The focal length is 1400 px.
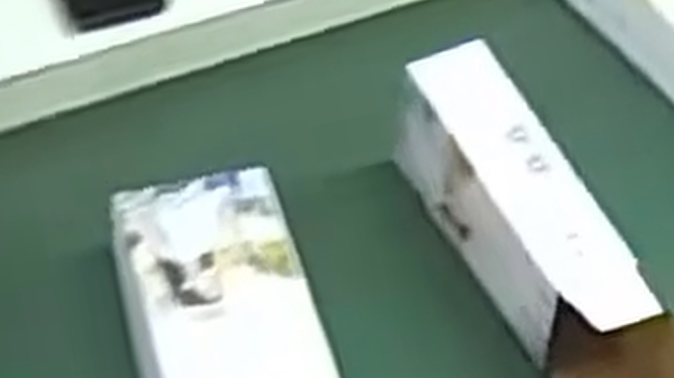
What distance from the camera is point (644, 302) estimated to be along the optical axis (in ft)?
2.561

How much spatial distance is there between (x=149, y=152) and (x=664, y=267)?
0.383 m

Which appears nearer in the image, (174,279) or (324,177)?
(174,279)

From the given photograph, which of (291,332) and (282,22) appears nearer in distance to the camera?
(291,332)

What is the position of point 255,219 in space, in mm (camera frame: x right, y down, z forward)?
(-50, 19, 851)

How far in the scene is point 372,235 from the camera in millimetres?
969

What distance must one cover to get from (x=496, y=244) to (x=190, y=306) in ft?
0.624

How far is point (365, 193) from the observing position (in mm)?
972

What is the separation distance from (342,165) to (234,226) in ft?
0.490

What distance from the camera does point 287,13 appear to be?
1031 mm

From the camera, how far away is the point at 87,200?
3.049ft

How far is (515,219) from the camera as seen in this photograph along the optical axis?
0.815m

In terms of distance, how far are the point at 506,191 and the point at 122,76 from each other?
0.307m

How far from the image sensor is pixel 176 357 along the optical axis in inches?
30.91

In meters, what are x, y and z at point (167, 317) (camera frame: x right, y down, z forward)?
(-0.098, 0.074, 0.801)

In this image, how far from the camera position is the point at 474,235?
2.885 feet

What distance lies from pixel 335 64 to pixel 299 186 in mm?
102

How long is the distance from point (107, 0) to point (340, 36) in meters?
0.173

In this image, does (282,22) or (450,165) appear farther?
(282,22)

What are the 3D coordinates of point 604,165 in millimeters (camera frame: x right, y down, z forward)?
(194, -17, 1036)

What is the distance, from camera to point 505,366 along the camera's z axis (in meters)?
0.933
